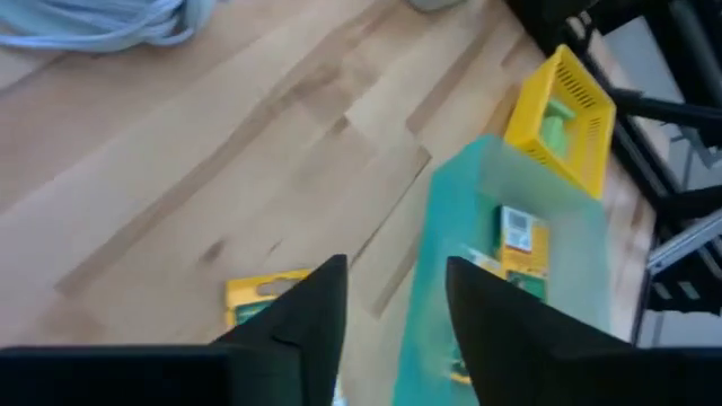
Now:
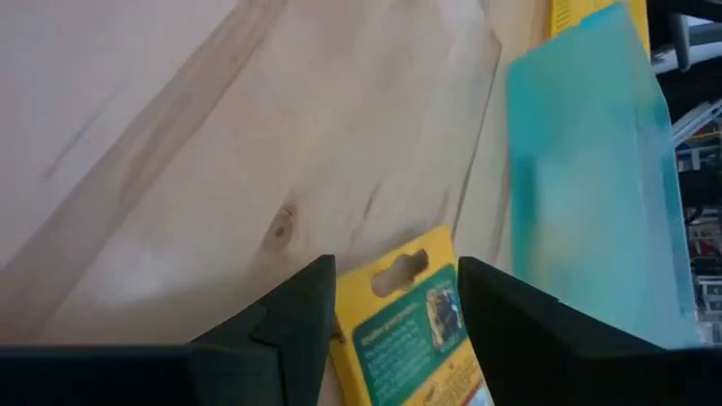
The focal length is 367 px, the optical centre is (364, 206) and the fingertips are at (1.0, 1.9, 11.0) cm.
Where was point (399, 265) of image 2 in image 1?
[280, 283]
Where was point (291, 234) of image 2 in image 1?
[216, 258]
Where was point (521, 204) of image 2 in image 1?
[423, 268]
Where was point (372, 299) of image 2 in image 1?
[253, 295]
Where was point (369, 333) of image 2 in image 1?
[246, 310]
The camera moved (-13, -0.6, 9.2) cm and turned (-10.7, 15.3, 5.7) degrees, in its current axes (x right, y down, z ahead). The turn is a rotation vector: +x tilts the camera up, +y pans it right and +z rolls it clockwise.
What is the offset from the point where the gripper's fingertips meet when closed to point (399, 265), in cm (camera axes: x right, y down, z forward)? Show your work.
In image 1: (280, 283)
Lens distortion: small
Without the rotation = (280, 283) rotated by (10.7, -15.3, -5.7) degrees = (177, 231)
Parallax in x = 177 - 399 = -222 px
Pixels from centre = 177 - 364 = -187 px
Depth = (focal length · move right - pixels from centre · move ahead) / parallax = (367 · (-13) - (-187) · 9.2) / (-222) = (-4771 - (-1720.4)) / (-222) = -3050.6 / (-222) = 13.7 cm
Right of the camera = (x - centre x) · depth / focal length = (399 - 364) · 13.7 / 367 = 1.3 cm
Down from the camera = (y - centre y) · depth / focal length = (265 - 206) · 13.7 / 367 = 2.2 cm
Offset = (right, down, depth) - fingertips = (1.3, 2.2, 13.7) - (1.0, 1.9, 11.0) = (0.3, 0.3, 2.7) cm
Between the fingers? no
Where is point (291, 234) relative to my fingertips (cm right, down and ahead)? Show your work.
In image 1: (216, 258)
Lens distortion: small
Without the rotation = (216, 258) rotated by (10.7, -15.3, -5.7) degrees = (92, 214)
Parallax in x = 92 - 291 = -199 px
Pixels from centre = 92 - 364 = -272 px
Depth = (focal length · move right - pixels from centre · move ahead) / parallax = (367 · (-13) - (-272) · 9.2) / (-199) = (-4771 - (-2502.4)) / (-199) = -2268.6 / (-199) = 11.4 cm
Right of the camera = (x - centre x) · depth / focal length = (291 - 364) · 11.4 / 367 = -2.3 cm
Down from the camera = (y - centre y) · depth / focal length = (234 - 206) · 11.4 / 367 = 0.9 cm
Offset = (right, down, depth) - fingertips = (-2.3, 0.9, 11.4) - (1.0, 1.9, 11.0) = (-3.3, -1.0, 0.4) cm
Between the fingers? maybe
